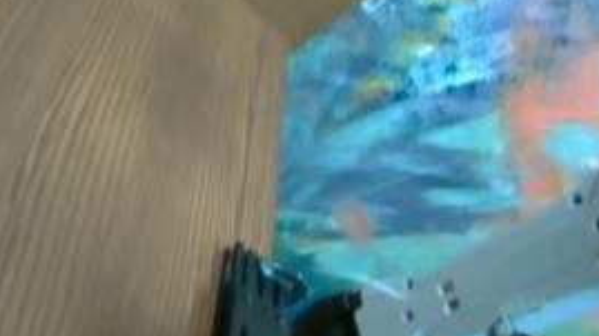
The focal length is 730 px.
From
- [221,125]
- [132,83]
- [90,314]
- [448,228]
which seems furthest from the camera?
[448,228]

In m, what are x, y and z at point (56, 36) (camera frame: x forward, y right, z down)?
(0.627, -0.219, -0.118)

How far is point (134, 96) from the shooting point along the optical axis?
2.194 ft

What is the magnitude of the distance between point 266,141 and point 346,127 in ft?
1.048

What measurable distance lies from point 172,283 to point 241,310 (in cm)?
6.1

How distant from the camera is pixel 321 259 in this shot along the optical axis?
132.1 centimetres

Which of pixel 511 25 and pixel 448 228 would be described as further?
pixel 448 228

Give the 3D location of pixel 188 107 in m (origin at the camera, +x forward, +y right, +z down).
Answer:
(0.723, -0.113, -0.061)

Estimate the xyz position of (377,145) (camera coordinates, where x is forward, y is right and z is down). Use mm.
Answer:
(1120, 116, -36)

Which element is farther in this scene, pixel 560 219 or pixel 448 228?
pixel 448 228

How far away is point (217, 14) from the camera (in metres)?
0.864

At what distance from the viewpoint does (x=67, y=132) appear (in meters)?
0.582

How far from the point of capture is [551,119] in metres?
1.058

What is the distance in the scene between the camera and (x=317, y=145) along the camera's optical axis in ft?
3.699

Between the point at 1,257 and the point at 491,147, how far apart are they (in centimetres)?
79.6

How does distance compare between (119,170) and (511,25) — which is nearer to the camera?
(119,170)

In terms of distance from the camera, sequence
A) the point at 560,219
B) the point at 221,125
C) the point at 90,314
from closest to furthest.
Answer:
the point at 560,219 → the point at 90,314 → the point at 221,125

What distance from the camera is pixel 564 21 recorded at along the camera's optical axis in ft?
3.106

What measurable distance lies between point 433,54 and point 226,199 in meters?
0.431

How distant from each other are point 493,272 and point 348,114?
69.5 cm

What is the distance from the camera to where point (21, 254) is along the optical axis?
49.3 centimetres

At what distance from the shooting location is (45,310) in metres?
0.488

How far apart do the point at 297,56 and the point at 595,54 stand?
39.1 centimetres
